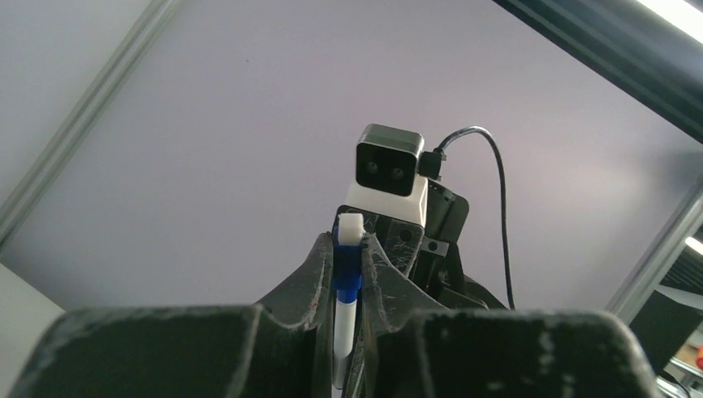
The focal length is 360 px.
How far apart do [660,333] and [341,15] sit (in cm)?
88.8

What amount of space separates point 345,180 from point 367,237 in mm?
540

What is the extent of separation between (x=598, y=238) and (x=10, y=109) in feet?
3.305

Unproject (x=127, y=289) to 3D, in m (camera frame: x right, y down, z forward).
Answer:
(-0.434, 0.171, 0.679)

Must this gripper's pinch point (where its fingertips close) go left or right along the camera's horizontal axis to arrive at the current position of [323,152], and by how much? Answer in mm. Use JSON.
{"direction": "left", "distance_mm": 55}

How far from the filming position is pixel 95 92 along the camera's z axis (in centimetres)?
64.3

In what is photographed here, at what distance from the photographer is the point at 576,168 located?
0.665 meters

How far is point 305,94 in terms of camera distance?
683 mm

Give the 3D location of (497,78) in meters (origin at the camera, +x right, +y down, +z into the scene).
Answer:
(0.275, -0.233, 0.674)

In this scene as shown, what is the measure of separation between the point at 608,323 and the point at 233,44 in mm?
773

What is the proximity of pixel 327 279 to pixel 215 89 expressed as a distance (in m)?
0.686

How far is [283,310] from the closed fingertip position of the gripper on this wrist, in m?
0.075

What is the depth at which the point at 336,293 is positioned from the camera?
0.140m

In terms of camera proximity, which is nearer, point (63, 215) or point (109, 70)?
point (109, 70)

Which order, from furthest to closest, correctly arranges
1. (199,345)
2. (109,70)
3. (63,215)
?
(63,215)
(109,70)
(199,345)

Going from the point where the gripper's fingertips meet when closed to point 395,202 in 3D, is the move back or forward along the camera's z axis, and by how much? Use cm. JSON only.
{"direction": "forward", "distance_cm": 9.6}

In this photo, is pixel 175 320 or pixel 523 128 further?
pixel 523 128

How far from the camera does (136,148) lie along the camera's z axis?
0.688 meters

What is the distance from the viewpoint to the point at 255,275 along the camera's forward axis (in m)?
0.676

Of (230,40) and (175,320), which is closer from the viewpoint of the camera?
(175,320)

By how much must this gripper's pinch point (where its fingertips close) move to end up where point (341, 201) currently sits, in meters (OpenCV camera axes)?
(-0.021, -0.017, 0.527)

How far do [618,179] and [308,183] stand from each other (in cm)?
58.2

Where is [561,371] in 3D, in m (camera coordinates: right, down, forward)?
(0.018, 0.015, 0.031)

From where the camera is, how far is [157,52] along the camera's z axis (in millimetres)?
691

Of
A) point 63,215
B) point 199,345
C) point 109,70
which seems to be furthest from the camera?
point 63,215

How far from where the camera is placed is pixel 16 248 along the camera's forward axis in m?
0.678

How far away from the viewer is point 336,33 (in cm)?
68.5
